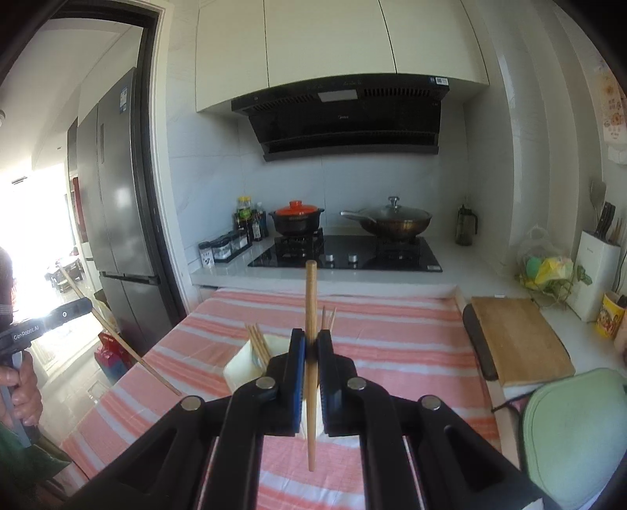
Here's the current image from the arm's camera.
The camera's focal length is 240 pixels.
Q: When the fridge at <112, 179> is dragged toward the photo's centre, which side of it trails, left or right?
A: left
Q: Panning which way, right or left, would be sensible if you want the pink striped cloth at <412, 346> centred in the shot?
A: right
